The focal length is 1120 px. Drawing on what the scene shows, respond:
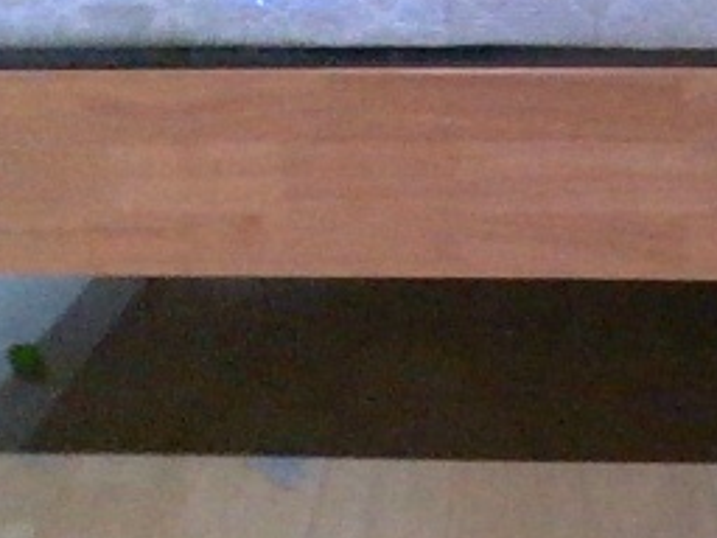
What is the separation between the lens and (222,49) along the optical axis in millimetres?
902

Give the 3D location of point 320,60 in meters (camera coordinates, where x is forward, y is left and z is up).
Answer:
(0.889, 0.026, 0.155)

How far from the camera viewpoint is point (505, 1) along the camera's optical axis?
33.56 inches

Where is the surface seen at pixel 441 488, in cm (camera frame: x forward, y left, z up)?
(107.3, -8.0, -21.4)

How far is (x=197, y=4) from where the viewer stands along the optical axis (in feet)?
2.912

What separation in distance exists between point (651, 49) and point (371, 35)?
211mm

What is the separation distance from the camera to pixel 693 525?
98.2 centimetres

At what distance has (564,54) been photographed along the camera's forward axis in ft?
2.828

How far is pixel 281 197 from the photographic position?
0.896 metres

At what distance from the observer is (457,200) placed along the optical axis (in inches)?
34.42

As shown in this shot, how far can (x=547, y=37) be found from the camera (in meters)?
0.857

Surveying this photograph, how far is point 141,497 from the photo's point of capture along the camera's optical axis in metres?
1.098

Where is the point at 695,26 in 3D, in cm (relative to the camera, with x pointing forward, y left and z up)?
(83.8, -25.2, 18.0)
